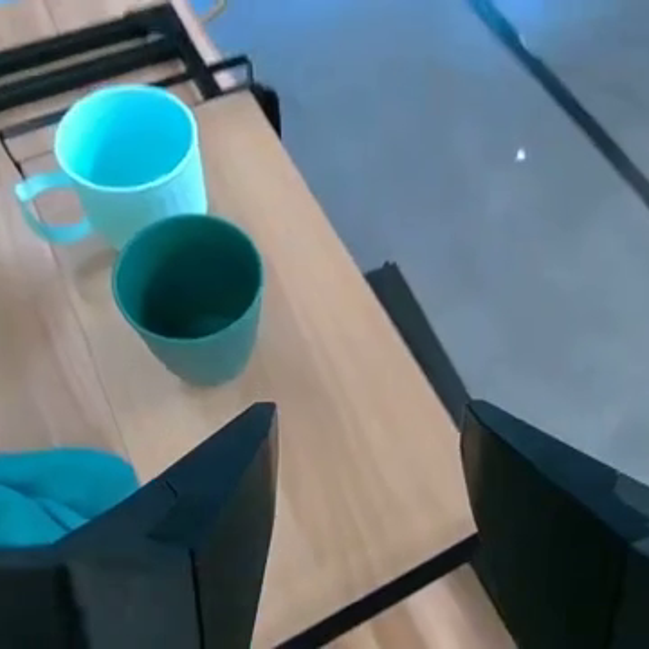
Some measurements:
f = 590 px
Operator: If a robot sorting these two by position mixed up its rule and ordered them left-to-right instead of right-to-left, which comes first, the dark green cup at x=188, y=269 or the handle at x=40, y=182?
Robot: the handle
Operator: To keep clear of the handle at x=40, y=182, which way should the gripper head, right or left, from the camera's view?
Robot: right
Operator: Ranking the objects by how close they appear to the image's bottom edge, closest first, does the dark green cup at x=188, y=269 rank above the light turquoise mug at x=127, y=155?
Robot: yes
